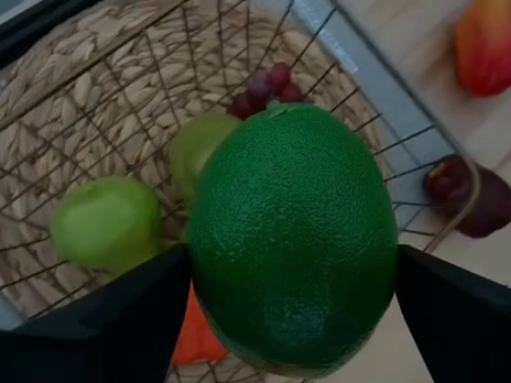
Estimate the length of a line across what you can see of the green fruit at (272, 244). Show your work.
Real span ~ 5.8 cm
Endpoints: (192, 258), (395, 225)
Apparent span = sqrt((395 - 192)**2 + (258 - 225)**2) = 206 px
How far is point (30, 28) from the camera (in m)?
0.308
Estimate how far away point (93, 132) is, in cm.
31.4
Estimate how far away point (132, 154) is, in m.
0.318
